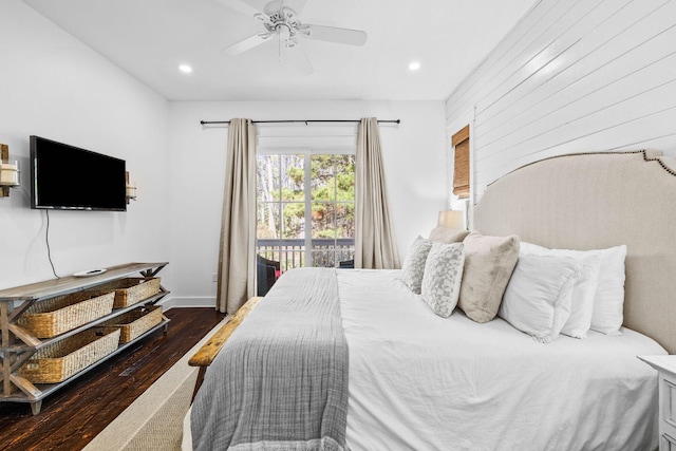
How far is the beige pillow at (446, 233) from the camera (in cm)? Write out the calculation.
Edge pixels: (430, 233), (465, 237)
Real span ≈ 27.8 cm
Span in the image = √((465 - 430)² + (237 - 233)²) = 35 px
Focal length ≈ 320 px
Distance from the camera = focal length × real span / span in the image = 320 × 27.8 / 35 = 254.2 cm
